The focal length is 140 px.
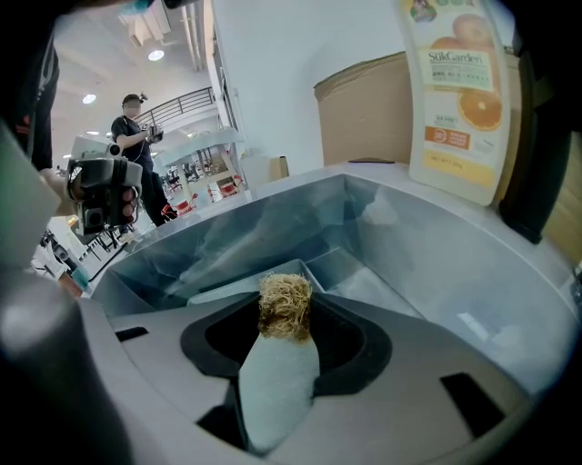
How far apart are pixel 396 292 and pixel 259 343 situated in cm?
18.6

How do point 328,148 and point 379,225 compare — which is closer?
point 379,225

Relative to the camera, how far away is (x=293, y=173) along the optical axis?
69.6 centimetres

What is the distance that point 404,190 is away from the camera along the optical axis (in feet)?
0.344

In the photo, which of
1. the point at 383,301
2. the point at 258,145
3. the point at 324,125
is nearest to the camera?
the point at 383,301

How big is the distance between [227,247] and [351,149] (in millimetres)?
343

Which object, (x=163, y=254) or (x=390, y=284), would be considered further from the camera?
(x=390, y=284)

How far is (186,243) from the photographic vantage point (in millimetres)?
127

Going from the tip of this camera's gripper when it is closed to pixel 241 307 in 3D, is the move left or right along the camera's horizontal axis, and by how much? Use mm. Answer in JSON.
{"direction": "left", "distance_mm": 20}

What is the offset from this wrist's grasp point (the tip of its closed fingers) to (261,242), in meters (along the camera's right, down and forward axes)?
(-0.028, -0.034, 0.060)

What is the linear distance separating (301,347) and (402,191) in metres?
0.189

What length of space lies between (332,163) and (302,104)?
257mm

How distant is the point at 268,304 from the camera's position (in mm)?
86

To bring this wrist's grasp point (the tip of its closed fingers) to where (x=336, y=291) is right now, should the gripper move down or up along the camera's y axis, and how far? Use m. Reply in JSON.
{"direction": "down", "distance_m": 0.035}

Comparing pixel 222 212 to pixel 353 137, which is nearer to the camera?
pixel 222 212

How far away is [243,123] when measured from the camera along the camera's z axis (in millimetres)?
1270

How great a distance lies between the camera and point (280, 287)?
93 mm

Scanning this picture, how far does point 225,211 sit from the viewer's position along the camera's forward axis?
0.132 metres

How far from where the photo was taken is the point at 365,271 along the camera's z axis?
0.189 metres

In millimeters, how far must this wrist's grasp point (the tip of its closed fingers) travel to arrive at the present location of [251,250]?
76

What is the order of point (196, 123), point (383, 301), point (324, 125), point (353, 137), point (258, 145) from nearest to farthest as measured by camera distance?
point (383, 301), point (353, 137), point (324, 125), point (258, 145), point (196, 123)

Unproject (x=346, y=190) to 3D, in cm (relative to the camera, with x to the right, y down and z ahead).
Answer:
(7.7, -5.1, 17.5)

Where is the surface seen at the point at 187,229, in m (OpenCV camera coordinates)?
(-0.104, 0.002, 0.121)

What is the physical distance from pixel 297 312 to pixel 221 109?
20.338 feet

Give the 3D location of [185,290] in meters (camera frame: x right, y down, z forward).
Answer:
(-0.142, 0.085, 0.150)

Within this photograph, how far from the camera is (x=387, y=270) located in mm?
155

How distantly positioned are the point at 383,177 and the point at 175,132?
7.548m
